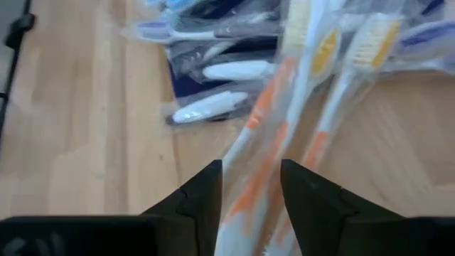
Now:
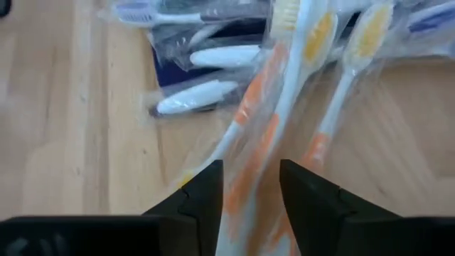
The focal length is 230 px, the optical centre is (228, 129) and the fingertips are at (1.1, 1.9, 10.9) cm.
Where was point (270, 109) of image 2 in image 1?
[280, 116]
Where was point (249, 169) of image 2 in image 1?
[260, 171]
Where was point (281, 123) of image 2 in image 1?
[291, 128]
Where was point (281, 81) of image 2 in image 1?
[290, 91]
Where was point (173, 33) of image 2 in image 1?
[188, 48]
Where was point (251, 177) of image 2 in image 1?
[262, 178]
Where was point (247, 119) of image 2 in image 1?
[258, 125]
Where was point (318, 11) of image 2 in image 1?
[324, 29]
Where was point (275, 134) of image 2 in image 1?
[285, 139]
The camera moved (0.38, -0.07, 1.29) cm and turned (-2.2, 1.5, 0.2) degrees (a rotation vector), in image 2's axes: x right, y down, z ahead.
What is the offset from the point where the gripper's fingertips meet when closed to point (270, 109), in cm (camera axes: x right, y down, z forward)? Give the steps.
In image 1: (280, 116)
Lens distortion: small
With the camera's turn undone = (280, 116) rotated by (2.2, -1.5, -0.2) degrees = (274, 107)
Parallax in x = 274 - 270 = 4 px, too small to triangulate
Depth ≈ 12.2 cm
Right of the camera = (x - centre x) * depth / focal length = (270 - 228) * 12.2 / 230 = 2.2 cm
Down from the camera = (y - centre y) * depth / focal length = (109 - 129) * 12.2 / 230 = -1.1 cm
From the fingertips = (right, down, depth) - fingertips = (2.2, -1.1, 12.2) - (1.1, 1.9, 10.9) = (1.1, -3.0, 1.3) cm
Between the fingers? no
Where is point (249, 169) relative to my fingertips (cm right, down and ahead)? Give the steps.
In image 1: (260, 171)
Lens distortion: small
With the camera's turn undone = (260, 171) rotated by (2.2, -1.5, -0.2) degrees = (254, 162)
Parallax in y = 162 - 169 = -7 px, too small to triangulate
Depth ≈ 12.2 cm
Right of the camera = (x - centre x) * depth / focal length = (249 - 228) * 12.2 / 230 = 1.1 cm
Down from the camera = (y - centre y) * depth / focal length = (169 - 129) * 12.2 / 230 = 2.1 cm
From the fingertips = (right, down, depth) - fingertips = (1.1, 2.1, 12.2) - (1.1, 1.9, 10.9) = (0.0, 0.2, 1.3) cm
Between the fingers? maybe
